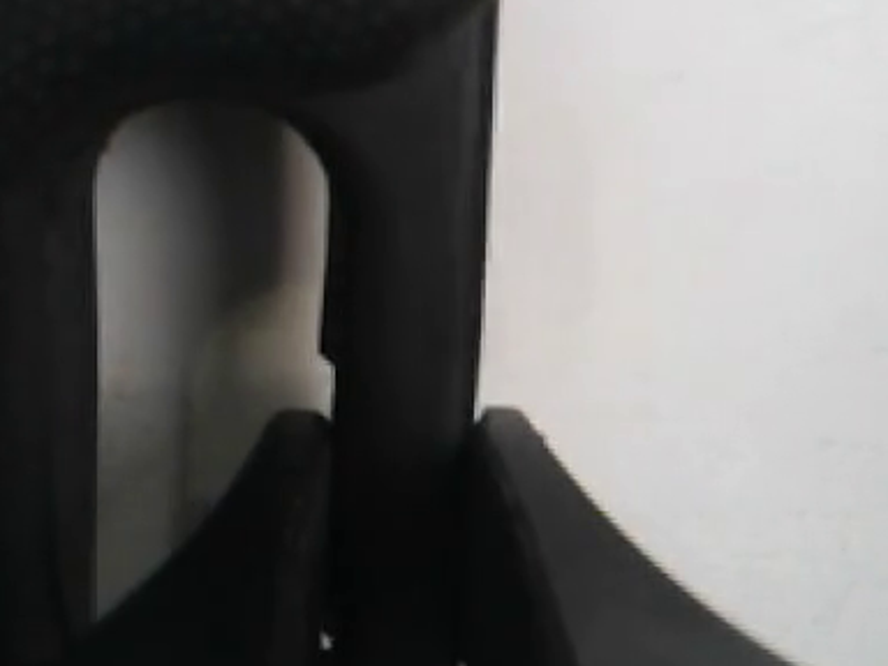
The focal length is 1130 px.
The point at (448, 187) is 0.031 meters above the tabletop.
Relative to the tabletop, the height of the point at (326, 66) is 0.052 meters.
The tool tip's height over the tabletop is 0.024 meters.
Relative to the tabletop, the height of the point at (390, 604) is 0.033 meters.
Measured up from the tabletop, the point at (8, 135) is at 0.051 meters.
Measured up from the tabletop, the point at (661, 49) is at 0.000 meters.
